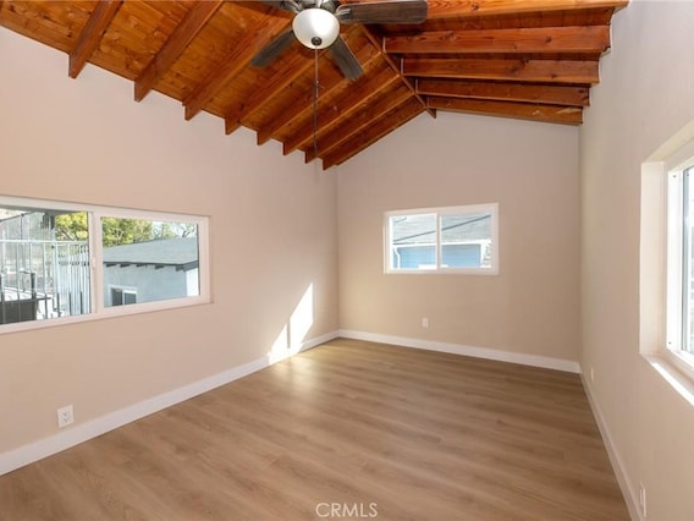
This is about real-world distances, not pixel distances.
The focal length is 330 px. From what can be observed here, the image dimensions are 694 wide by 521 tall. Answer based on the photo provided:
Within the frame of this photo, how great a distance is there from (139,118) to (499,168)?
3964 mm

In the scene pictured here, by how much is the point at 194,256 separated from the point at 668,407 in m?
3.72

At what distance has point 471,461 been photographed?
2.27 meters

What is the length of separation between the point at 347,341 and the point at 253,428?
2676 mm

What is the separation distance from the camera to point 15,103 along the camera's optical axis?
2273 millimetres

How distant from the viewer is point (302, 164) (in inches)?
192

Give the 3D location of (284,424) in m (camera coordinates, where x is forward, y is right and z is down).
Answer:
(2.80, -0.53, 1.37)

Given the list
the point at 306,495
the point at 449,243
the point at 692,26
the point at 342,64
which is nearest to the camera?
the point at 692,26

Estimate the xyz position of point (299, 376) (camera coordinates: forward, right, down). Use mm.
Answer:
(3905, -549, 1345)

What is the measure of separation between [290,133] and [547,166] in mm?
3190

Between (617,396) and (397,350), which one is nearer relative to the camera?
(617,396)

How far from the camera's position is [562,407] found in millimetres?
2980

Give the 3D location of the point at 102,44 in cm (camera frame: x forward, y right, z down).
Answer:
(250, -182, -160)

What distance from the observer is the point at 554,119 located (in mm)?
3449

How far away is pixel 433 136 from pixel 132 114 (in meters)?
3.58

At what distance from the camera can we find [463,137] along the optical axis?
4455mm

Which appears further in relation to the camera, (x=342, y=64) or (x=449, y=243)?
(x=449, y=243)

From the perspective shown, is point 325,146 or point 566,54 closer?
point 566,54

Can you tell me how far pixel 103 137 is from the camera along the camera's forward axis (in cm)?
272

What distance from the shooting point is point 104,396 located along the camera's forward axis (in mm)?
2722

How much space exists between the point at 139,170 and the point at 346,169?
3162 mm

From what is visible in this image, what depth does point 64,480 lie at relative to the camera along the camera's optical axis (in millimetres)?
2145

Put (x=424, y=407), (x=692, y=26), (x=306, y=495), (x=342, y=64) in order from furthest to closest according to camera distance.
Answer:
(x=424, y=407)
(x=342, y=64)
(x=306, y=495)
(x=692, y=26)
